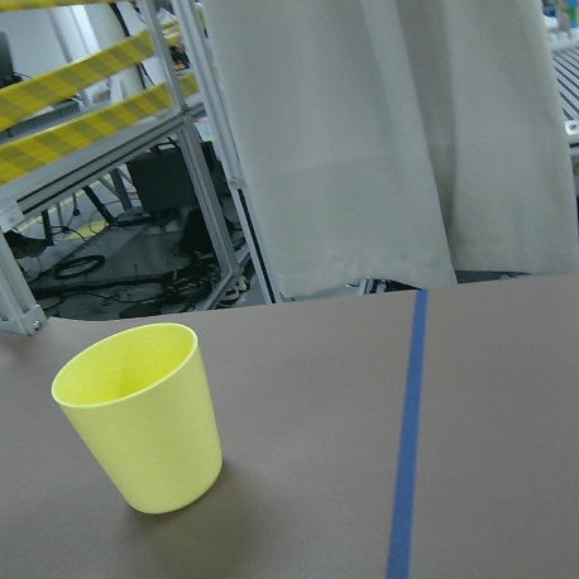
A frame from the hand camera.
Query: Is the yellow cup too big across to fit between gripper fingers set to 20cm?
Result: No.
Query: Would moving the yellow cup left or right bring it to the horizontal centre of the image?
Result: Right.
